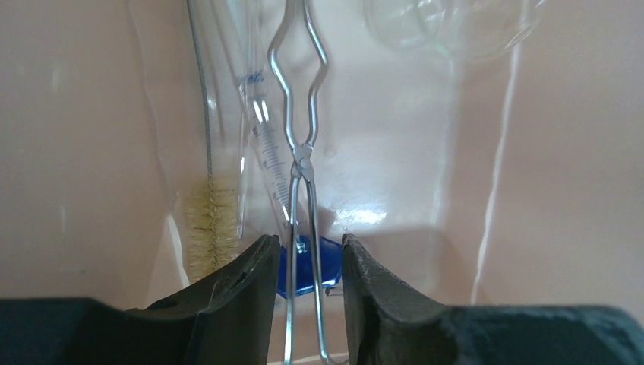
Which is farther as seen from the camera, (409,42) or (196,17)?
(409,42)

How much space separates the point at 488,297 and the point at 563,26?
0.149m

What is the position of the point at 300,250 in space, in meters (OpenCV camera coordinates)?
(-0.016, 0.038, 0.193)

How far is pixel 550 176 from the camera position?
0.150 meters

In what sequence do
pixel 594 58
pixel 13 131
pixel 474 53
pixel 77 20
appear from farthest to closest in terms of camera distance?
pixel 474 53 → pixel 594 58 → pixel 77 20 → pixel 13 131

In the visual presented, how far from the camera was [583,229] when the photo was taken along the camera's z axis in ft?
0.447

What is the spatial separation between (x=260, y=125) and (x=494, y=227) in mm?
149

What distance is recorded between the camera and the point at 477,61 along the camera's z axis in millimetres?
189

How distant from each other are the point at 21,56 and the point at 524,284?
0.216 metres

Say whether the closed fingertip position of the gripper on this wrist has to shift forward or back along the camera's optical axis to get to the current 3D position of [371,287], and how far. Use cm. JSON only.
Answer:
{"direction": "back", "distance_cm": 6.4}

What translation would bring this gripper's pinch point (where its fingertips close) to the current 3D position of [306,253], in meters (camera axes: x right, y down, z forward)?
(-0.004, 0.015, 0.044)

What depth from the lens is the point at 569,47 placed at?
0.137 meters

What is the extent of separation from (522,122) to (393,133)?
7.2 centimetres

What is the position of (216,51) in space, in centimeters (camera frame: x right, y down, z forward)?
(-5.8, -7.0, 17.0)

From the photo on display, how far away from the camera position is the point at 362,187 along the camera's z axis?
8.53 inches

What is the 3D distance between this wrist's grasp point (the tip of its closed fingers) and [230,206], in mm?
61

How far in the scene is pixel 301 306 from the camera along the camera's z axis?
230 millimetres

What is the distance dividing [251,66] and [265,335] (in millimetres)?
134

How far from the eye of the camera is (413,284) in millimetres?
251

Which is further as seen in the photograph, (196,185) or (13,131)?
(196,185)

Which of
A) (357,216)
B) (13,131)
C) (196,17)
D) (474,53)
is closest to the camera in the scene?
(13,131)

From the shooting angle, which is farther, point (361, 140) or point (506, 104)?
point (361, 140)

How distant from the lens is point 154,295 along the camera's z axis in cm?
15.1

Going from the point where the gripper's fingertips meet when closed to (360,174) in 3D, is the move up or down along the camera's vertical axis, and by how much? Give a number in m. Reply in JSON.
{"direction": "up", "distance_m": 0.032}

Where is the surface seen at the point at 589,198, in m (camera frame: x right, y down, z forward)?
(0.108, 0.005, 0.133)

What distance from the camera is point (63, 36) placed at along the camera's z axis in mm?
93

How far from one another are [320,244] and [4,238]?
0.488 ft
